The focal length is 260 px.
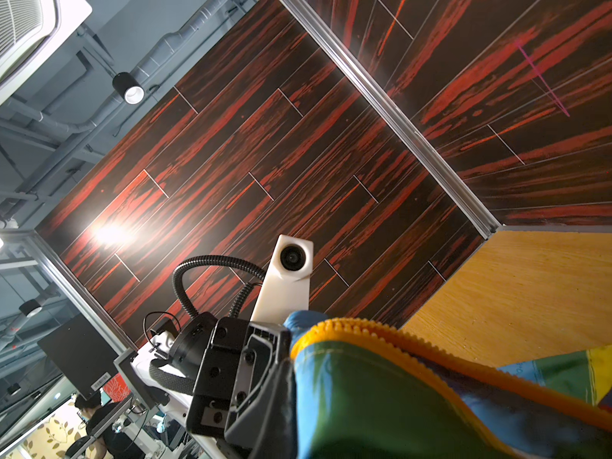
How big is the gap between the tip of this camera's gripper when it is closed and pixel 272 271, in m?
0.129

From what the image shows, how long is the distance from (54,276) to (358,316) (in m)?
0.917

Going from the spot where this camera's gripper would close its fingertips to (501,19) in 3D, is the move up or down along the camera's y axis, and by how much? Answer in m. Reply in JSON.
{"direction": "up", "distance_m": 0.345}

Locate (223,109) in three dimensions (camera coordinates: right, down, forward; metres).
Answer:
(-0.253, -0.341, 0.765)

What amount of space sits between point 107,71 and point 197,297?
227.8 centimetres

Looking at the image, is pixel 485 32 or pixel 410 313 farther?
pixel 410 313

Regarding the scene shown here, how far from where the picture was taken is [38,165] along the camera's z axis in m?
2.164

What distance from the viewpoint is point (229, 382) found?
17.5 centimetres

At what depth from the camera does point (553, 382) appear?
36.3 centimetres

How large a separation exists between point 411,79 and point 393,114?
0.140 metres

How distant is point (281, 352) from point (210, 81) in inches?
33.48

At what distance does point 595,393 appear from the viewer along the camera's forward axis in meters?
0.328

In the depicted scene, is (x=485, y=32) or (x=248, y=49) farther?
(x=248, y=49)

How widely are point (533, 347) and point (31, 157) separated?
3283 millimetres

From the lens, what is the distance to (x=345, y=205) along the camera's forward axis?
2.590 feet

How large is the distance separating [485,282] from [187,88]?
94.5 centimetres

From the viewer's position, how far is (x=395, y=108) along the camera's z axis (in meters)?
0.759

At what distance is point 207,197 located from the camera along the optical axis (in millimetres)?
765

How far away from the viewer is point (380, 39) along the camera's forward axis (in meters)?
0.617

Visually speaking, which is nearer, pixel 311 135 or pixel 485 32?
pixel 485 32

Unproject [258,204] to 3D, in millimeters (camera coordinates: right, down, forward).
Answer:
(-146, -72, 773)

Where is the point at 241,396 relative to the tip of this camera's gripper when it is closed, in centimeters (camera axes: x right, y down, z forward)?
(-3.7, 5.1, 6.9)

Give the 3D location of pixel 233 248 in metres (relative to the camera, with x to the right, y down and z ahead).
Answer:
(-0.222, 0.053, 0.771)

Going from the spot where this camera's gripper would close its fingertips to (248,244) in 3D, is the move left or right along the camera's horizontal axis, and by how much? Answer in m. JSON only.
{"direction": "left", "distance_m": 0.171}

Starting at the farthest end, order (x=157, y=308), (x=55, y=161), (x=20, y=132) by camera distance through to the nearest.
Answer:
(x=55, y=161) > (x=20, y=132) > (x=157, y=308)

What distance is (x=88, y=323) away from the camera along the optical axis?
2.666ft

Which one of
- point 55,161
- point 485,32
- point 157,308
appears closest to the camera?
point 485,32
